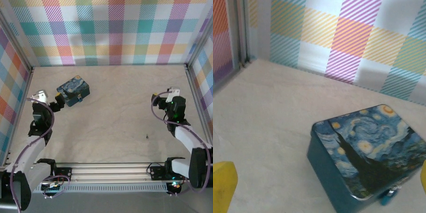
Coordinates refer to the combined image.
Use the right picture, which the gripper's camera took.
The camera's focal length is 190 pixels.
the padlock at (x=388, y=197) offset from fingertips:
9.3 centimeters right, 18.0 centimeters down, 11.6 centimeters forward.
